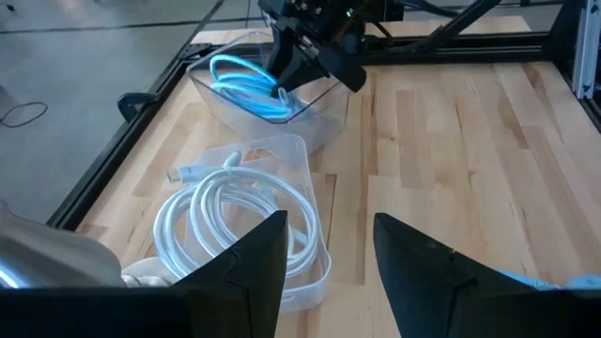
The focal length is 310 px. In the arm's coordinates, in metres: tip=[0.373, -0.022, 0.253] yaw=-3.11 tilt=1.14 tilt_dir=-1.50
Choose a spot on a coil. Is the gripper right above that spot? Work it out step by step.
Coil: pixel (252, 86)
Spot straight below the gripper: below the image
Gap right in the image ≈ -0.086 m
Gap up in the image ≈ 0.300 m
Image right, in the arm's axes = (cos(yaw), sin(yaw)) = (cos(-3.11), sin(-3.11)) = (-1.000, -0.032)
Image up, in the arm's axes = (-sin(yaw), cos(yaw)) = (0.032, -1.000)
Move = gap right × image right + gap up × image up = -0.086 × (-1.000, -0.032) + 0.300 × (0.032, -1.000) = (0.096, -0.297) m
Goal = tip + move = (0.373, -0.022) + (0.096, -0.297) = (0.469, -0.319) m
Length of the move = √(0.096² + (-0.297)²) = 0.312 m
Lined up (within 0.02 m)? 0.312 ≥ 0.02, so no
